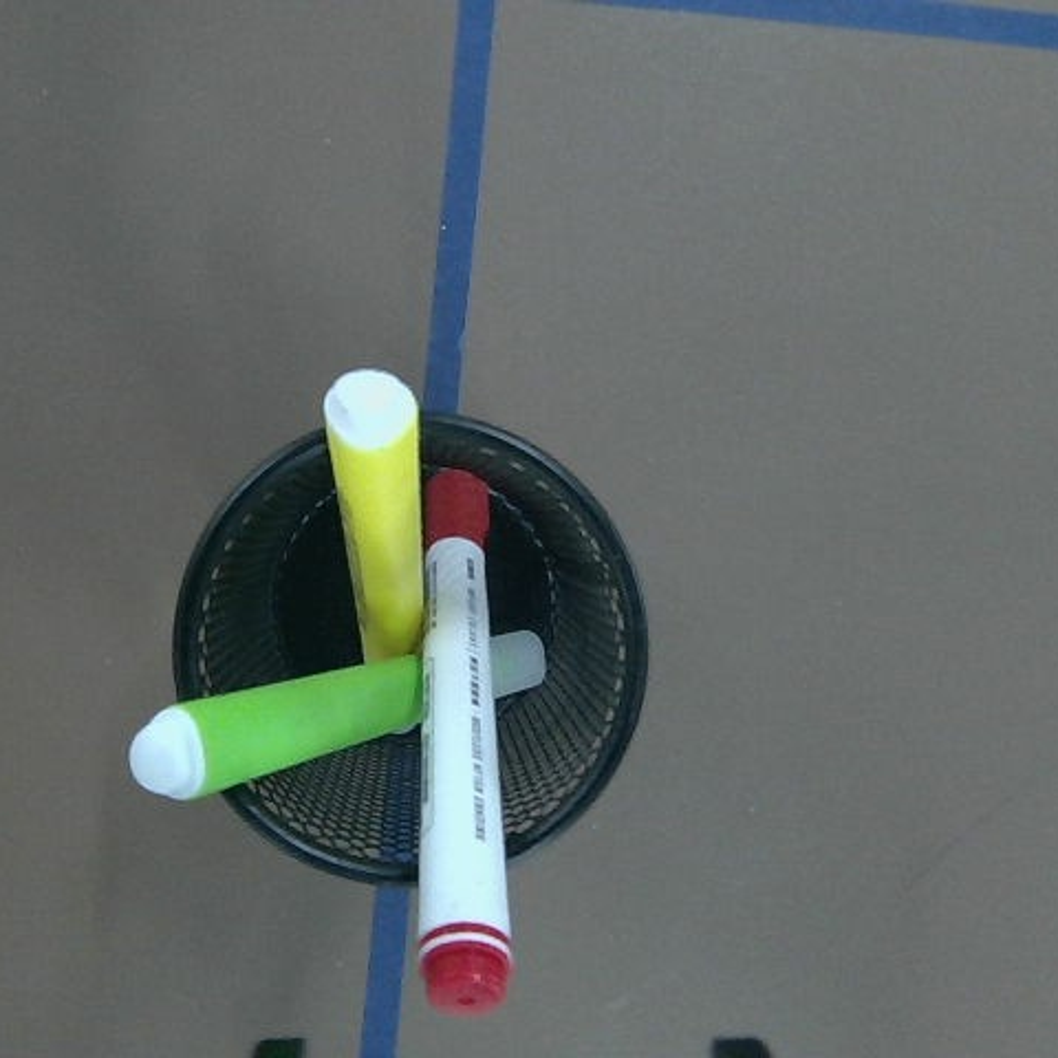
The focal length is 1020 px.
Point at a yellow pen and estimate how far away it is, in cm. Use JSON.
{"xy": [371, 408], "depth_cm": 17.2}
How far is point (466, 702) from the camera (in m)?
0.21
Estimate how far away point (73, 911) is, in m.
0.29
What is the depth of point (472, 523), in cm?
24.4
